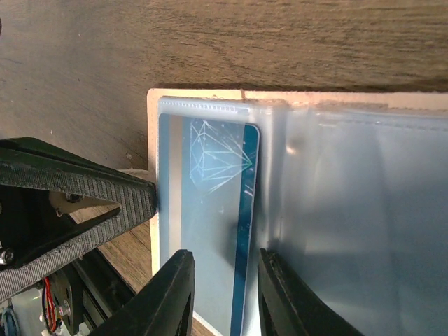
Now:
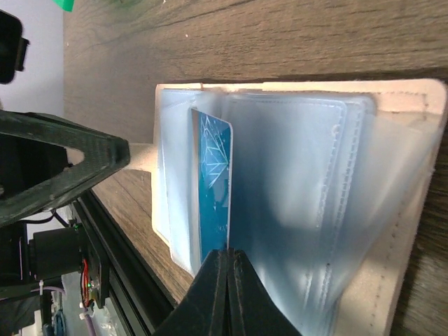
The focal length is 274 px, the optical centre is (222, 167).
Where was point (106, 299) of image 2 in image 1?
[81, 324]
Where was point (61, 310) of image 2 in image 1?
[10, 307]
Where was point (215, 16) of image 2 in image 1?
out of view
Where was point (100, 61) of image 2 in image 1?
[47, 13]
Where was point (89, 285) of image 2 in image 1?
[54, 304]
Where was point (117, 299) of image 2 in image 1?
[98, 329]
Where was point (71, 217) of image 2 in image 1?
hidden
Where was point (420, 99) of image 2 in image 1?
out of view
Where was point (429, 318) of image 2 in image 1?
out of view
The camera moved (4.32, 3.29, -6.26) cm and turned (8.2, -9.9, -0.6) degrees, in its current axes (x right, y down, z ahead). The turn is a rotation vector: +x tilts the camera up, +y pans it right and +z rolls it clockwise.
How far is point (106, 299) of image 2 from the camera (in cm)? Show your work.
Same point in image 1: (81, 324)
Lens distortion: small
With the camera's turn undone = (81, 324) rotated by (-8.2, 9.9, 0.6) degrees = (125, 365)
Parallax in y = 365 - 299 = 66 px
Pixels from centre = 365 - 167 = 198 px
Depth = (focal length * move down - pixels from centre * move ahead) / parallax = (274 * 3.29 - 198 * (-6.26)) / 66 = (901.46 - (-1239.48)) / 66 = 2140.94 / 66 = 32.4 cm
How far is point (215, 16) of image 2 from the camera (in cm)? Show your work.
Same point in image 1: out of view, so can't triangulate
Depth: about 13.5 cm
